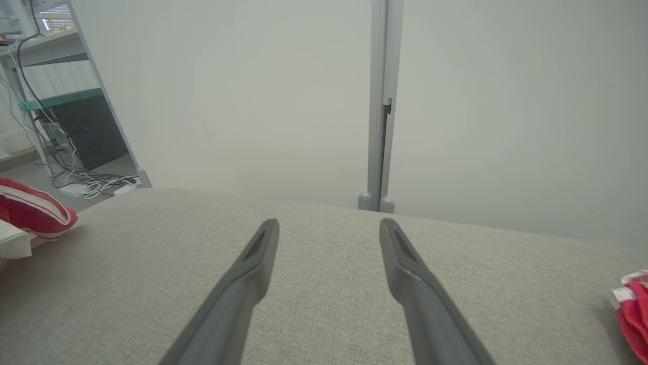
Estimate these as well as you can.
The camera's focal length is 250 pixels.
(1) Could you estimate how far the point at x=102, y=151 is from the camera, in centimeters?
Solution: 187.0 cm.
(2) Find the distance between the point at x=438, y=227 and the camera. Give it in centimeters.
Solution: 38.3 cm.
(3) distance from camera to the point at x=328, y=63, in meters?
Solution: 0.603 m.
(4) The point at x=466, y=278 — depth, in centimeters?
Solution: 28.3 cm.
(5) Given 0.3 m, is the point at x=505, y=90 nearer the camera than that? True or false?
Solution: False.
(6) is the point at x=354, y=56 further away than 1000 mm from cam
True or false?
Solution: False.
